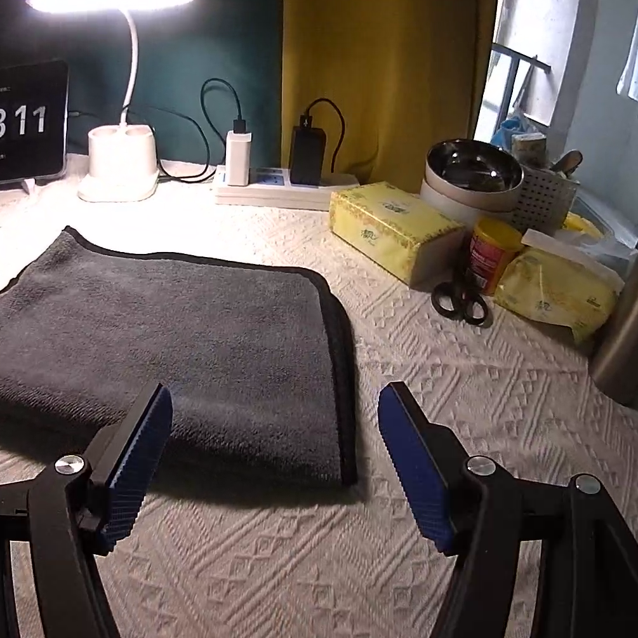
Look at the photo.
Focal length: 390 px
The maximum extent of the tissue box located at column 387, row 223 is roughly 14.4 cm.
Straight-line distance, the tissue box located at column 387, row 223 to the towel located at column 249, row 349: 18.7 cm.
Out of the towel located at column 249, row 349 and the tissue box located at column 387, row 223, closest to the camera is the towel.
